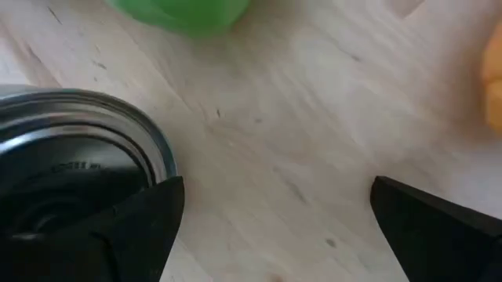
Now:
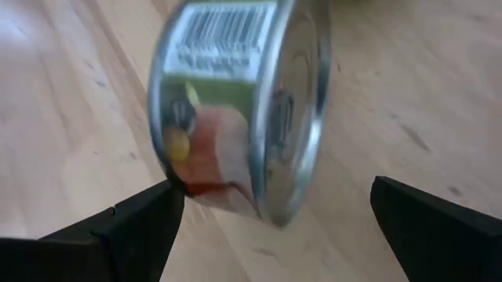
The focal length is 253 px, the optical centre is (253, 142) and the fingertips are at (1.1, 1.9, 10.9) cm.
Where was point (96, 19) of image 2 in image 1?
out of view
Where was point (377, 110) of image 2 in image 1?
[262, 164]
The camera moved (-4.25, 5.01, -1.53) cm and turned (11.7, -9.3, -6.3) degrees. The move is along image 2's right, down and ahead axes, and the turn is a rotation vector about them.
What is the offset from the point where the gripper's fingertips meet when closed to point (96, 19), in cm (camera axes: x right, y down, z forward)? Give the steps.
Same point in image 1: out of view, so can't triangulate
Depth ≈ 22.5 cm
Right of the camera ≈ -14.2 cm
Down from the camera ≈ -11.2 cm
From the fingertips = (right, down, depth) - fingertips = (-14.2, -11.2, 22.5) - (1.1, 1.9, 10.9) = (-15.3, -13.1, 11.6) cm
If I closed now, would that point be between the fingertips? no
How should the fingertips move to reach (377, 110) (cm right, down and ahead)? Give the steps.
Same point in image 1: (262, 164)
Lens distortion: small
Corrected for the turn = (262, 164) rotated by (-11.7, 9.3, 6.3) degrees = (299, 222)
Disparity in y = 222 - 110 = 112 px
Pixels from centre = 222 - 142 = 80 px
Depth = (focal length * move down - pixels from centre * move ahead) / disparity = (253 * 5.01 - 80 * (-1.53)) / 112 = (1267.53 - (-122.4)) / 112 = 1389.93 / 112 = 12.4 cm
Right of the camera = (x - centre x) * depth / focal length = (377 - 253) * 12.4 / 253 = 6.1 cm
Down from the camera = (y - centre y) * depth / focal length = (110 - 142) * 12.4 / 253 = -1.6 cm
From the fingertips = (right, down, depth) - fingertips = (6.1, -1.6, 12.4) - (1.1, 1.9, 10.9) = (5.0, -3.5, 1.5) cm
If I closed now, would that point be between the fingertips? no
